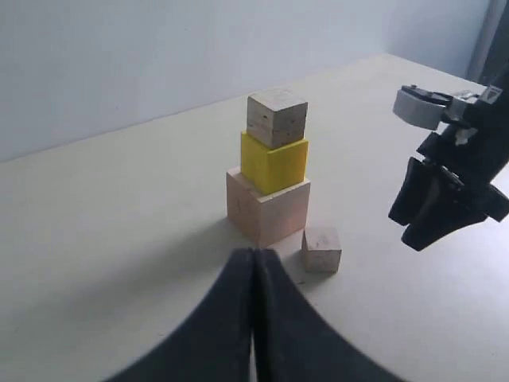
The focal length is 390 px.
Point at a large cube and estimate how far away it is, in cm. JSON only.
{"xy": [269, 218], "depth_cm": 48.7}
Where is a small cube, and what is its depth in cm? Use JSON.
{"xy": [276, 111], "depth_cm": 41.8}
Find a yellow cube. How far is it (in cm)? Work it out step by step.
Location: (276, 169)
Endpoints: (241, 161), (304, 169)
Span in the image = √((304 - 241)² + (169 - 161)²) = 64 px
Actual span ≈ 8.0 cm
Distance from the camera = focal length × actual span / span in the image = 390 × 8.0 / 64 = 48.8 cm
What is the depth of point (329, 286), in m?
0.462
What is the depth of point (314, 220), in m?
0.556
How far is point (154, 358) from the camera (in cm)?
6.3
